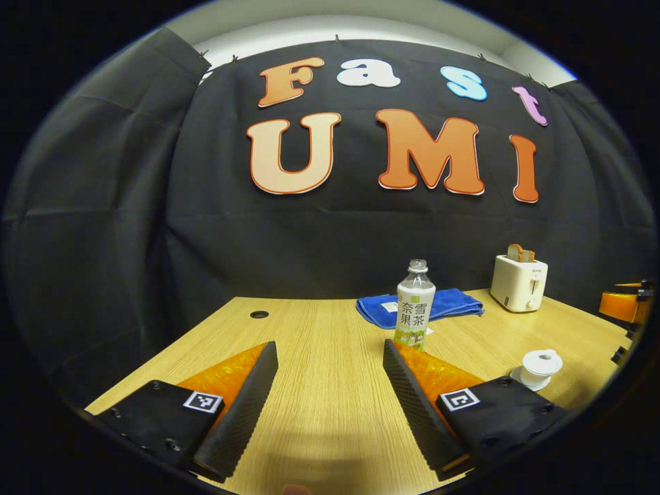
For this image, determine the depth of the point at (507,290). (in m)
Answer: about 0.51m
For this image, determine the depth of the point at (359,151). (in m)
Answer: about 0.63m
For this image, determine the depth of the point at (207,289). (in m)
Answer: about 0.70m
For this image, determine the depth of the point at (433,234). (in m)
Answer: about 0.65m
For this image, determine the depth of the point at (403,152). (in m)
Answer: about 0.61m
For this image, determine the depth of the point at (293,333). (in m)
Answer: about 0.48m
